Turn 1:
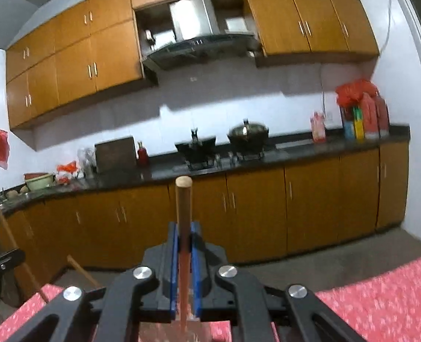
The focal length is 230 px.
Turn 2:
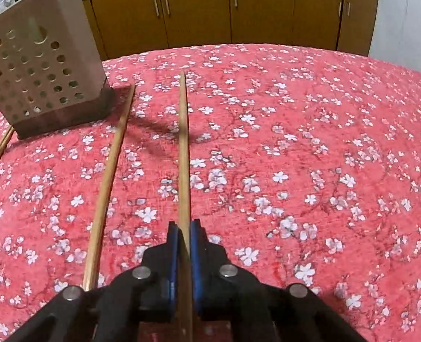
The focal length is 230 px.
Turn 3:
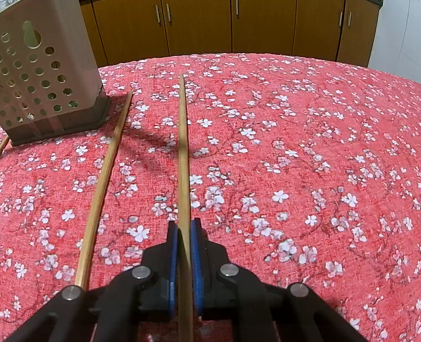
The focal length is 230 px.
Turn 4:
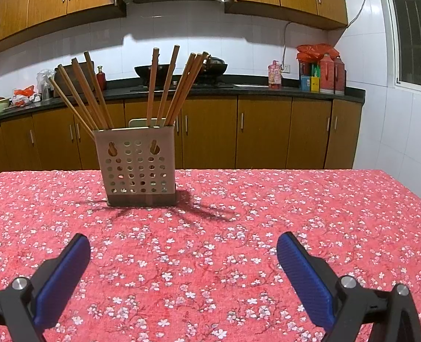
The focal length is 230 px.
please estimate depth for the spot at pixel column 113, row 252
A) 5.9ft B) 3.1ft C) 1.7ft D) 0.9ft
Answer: D
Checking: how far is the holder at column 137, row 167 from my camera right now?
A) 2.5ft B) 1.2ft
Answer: B
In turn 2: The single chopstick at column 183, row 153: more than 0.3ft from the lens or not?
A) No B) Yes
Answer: B
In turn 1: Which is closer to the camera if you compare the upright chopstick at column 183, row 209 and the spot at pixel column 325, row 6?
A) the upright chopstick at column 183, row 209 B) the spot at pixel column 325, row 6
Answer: A
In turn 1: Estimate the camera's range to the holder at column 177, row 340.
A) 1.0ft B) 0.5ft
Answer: A
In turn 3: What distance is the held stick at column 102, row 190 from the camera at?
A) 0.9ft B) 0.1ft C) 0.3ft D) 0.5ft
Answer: D
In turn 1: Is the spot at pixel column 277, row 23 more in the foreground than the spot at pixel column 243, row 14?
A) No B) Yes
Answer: B
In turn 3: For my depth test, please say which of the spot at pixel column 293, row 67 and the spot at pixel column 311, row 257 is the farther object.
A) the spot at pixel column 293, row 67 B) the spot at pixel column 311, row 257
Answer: A
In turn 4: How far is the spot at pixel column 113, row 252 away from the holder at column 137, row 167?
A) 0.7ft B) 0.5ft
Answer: B
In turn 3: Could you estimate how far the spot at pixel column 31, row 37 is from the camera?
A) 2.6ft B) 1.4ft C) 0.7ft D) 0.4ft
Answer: D
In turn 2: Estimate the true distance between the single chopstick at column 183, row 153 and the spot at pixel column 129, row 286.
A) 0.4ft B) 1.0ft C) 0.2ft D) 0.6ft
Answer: A
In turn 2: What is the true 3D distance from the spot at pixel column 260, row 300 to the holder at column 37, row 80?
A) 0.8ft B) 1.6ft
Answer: A
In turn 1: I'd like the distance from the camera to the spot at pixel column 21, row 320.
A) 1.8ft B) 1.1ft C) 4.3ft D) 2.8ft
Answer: B
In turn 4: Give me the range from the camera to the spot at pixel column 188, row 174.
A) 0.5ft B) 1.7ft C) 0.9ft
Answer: B
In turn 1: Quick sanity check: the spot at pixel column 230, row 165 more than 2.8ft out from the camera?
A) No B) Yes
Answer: B
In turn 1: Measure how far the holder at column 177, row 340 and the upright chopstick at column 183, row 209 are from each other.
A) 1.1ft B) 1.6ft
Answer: A
